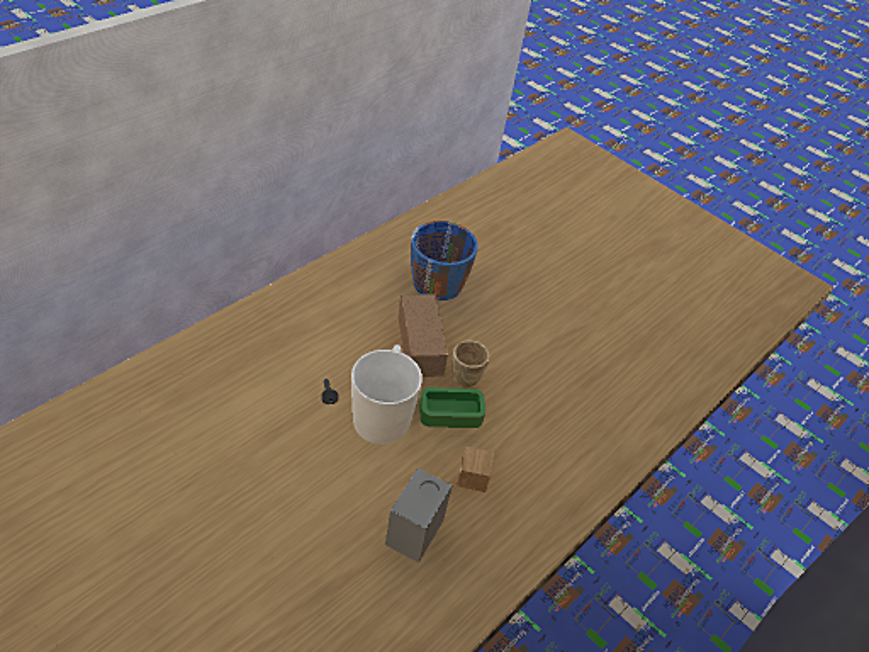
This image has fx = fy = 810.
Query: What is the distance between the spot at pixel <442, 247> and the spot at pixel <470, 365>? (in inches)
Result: roughly 10 in
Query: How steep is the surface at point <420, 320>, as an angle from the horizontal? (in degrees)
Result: roughly 0°
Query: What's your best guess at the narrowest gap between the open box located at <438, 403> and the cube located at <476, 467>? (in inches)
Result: roughly 2 in
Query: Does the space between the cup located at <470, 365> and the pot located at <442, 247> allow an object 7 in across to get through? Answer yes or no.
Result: no
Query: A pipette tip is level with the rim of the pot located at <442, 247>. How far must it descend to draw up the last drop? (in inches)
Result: roughly 3 in
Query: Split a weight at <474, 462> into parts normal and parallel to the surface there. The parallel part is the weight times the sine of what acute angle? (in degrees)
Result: roughly 1°
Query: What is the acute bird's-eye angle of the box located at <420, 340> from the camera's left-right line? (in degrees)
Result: roughly 81°
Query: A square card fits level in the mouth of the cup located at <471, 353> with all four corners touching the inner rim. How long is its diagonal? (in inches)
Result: roughly 2 in
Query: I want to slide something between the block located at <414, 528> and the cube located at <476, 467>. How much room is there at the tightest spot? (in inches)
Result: roughly 2 in
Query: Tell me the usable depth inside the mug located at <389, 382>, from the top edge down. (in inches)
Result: roughly 4 in
